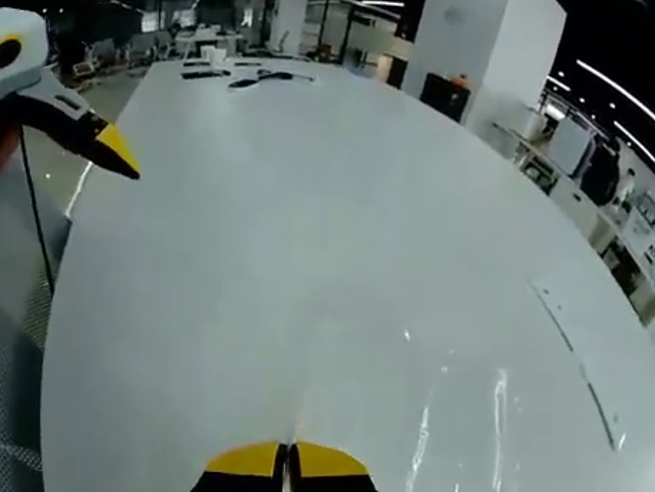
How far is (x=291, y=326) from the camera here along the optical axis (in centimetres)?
23.0

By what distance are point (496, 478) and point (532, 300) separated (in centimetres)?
27.6

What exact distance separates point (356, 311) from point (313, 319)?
0.135 ft

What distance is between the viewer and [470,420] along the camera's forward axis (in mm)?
205

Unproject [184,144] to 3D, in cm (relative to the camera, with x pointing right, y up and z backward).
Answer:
(-21.7, 17.0, -42.1)

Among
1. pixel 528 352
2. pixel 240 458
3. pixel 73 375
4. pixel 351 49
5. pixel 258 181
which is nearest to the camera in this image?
pixel 240 458

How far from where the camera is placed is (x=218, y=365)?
188 mm

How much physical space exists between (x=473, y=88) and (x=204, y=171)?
246.2 cm

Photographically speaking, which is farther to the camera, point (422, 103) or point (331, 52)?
point (331, 52)

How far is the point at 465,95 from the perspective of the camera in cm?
204.5

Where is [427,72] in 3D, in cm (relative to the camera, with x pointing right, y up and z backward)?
(96.4, 162.6, -235.7)

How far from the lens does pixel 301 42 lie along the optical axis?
16.209 feet

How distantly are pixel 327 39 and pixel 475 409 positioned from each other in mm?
6418

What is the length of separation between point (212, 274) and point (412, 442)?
0.21 meters

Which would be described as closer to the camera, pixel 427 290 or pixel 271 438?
pixel 271 438

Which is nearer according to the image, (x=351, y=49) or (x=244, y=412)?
(x=244, y=412)

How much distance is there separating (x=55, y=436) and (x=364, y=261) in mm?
315

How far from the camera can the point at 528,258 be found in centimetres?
45.6

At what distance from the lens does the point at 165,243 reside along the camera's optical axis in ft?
0.85

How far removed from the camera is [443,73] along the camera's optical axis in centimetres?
222.0

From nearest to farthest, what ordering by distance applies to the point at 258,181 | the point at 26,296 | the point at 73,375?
the point at 73,375 < the point at 26,296 < the point at 258,181

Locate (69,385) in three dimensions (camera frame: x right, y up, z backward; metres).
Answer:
(-0.178, -0.090, -0.135)

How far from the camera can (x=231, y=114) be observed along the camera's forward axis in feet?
1.85
